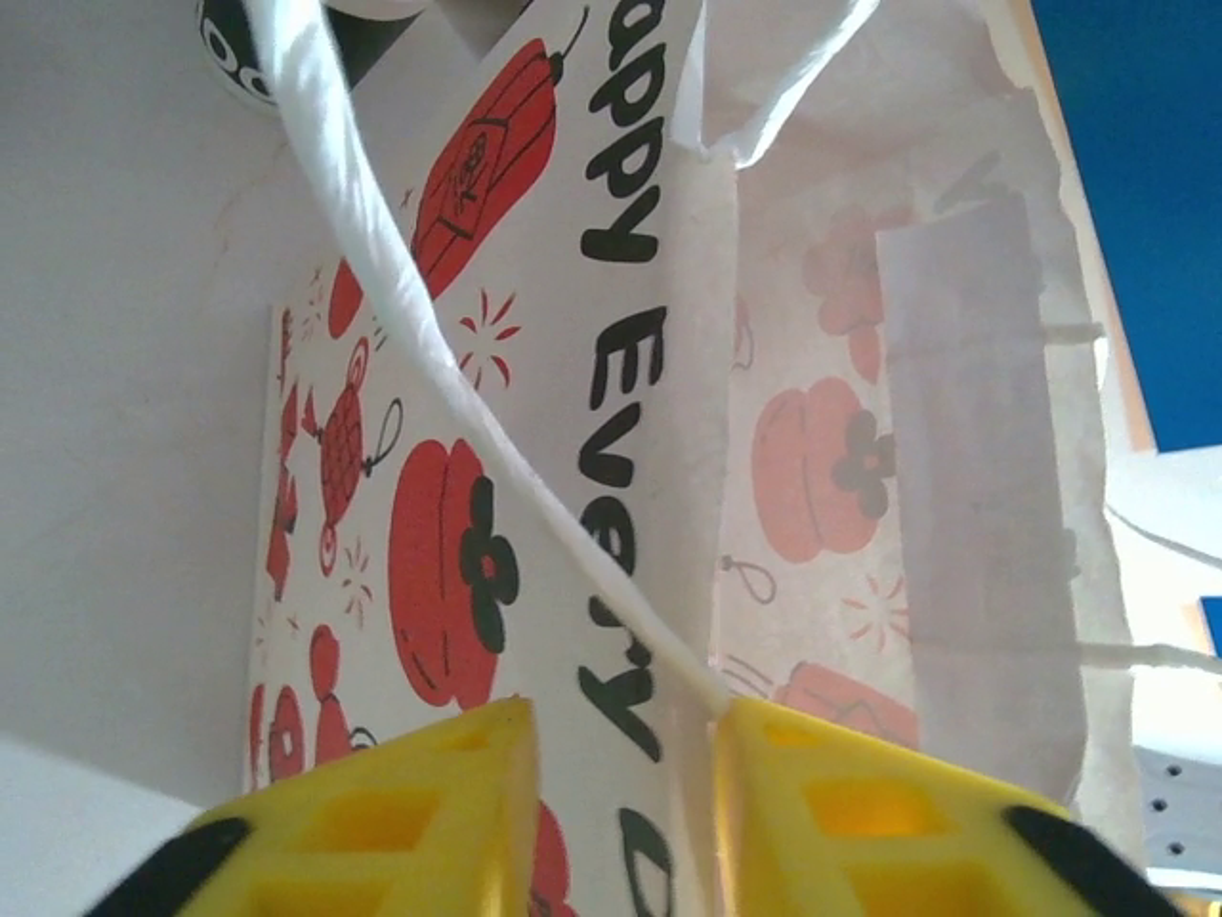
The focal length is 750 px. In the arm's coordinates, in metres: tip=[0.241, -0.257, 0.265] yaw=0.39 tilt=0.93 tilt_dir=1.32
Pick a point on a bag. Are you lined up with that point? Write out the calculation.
Bag: at (795, 371)
Spot straight below the gripper: (624, 737)
Offset right in the image ≈ 0.132 m
Offset up in the image ≈ 0.100 m
Image right, in the arm's axes = (cos(yaw), sin(yaw)) = (cos(0.39), sin(0.39)) = (0.925, 0.380)
Image up, in the arm's axes = (-sin(yaw), cos(yaw)) = (-0.380, 0.925)
Move = offset right · image right + offset up · image up = 0.132 · (0.925, 0.380) + 0.100 · (-0.380, 0.925) = (0.084, 0.143) m
Goal = tip + move = (0.241, -0.257) + (0.084, 0.143) = (0.325, -0.114) m
Length of the move = √(0.084² + 0.143²) = 0.166 m
Lined up (within 0.02 m)? 0.166 ≥ 0.02, so no
